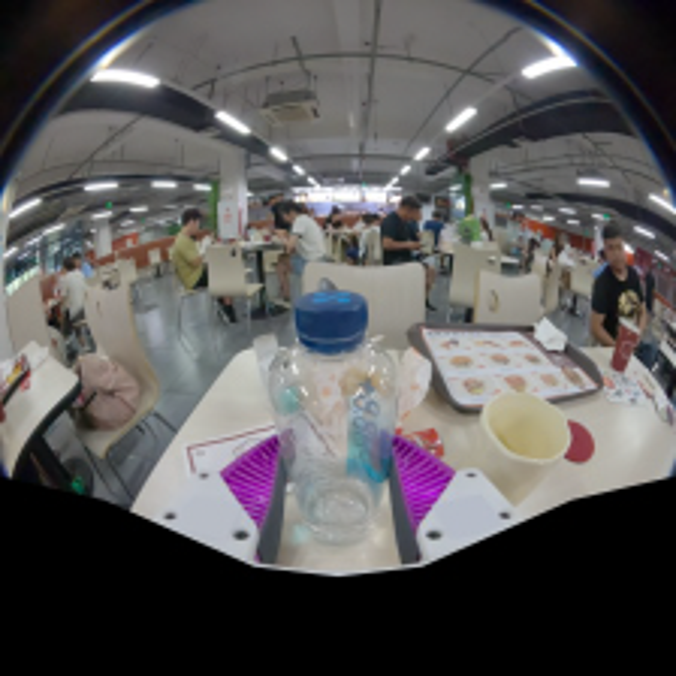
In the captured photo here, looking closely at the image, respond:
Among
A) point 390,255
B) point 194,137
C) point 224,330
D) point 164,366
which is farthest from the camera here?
point 194,137

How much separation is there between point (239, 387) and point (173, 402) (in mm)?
1580

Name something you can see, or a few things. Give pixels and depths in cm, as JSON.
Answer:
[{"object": "blue cap", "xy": [333, 318], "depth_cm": 8.8}, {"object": "grey tray", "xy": [499, 366], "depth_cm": 41.0}, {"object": "pale yellow bowl", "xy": [529, 433], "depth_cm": 19.1}]

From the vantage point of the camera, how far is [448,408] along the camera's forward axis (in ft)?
1.114

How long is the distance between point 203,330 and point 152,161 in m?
5.557

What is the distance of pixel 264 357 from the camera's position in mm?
327

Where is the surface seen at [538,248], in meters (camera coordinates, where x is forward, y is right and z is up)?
(4.622, 4.722, 2.078)

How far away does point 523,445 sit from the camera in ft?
0.633

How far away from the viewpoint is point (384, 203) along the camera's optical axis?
6784 mm

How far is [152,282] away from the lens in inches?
195.27

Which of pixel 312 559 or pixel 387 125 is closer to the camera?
pixel 312 559

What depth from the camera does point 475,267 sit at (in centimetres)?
156.3

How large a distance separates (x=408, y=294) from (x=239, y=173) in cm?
702.9

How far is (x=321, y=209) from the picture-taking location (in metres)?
6.702

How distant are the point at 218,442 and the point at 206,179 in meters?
8.217

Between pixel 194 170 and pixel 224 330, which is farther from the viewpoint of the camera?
pixel 194 170

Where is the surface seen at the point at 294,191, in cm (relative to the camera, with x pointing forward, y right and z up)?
(672.1, -131.2, 418.2)

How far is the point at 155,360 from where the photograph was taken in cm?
206.4
